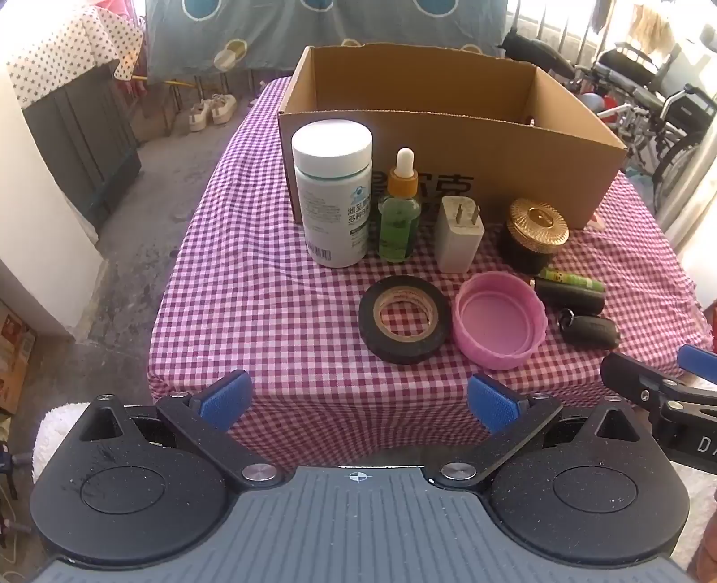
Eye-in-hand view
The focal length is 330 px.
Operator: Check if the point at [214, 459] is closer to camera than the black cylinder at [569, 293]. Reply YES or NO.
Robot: YES
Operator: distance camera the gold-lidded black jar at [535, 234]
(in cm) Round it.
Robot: Approx. 24cm
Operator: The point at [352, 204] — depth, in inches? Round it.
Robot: Approx. 8in
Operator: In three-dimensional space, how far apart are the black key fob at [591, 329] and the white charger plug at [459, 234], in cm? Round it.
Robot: Approx. 13cm
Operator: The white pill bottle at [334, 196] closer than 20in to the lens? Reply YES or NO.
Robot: YES
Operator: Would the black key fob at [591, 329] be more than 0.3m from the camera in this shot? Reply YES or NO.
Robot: NO
